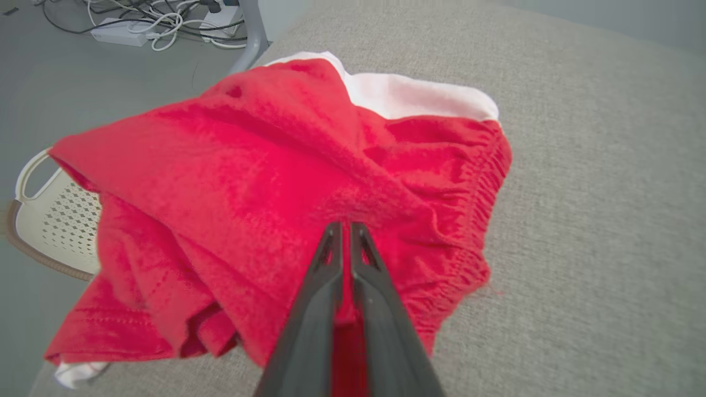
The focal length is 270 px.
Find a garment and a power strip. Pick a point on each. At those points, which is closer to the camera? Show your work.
Garment: pixel (265, 164), depth ≈ 10.5 cm
Power strip: pixel (121, 33), depth ≈ 83.5 cm
Comparison: 10.5 < 83.5
Closer: garment
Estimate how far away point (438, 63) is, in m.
0.191
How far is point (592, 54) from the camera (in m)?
0.198
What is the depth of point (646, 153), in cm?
14.7
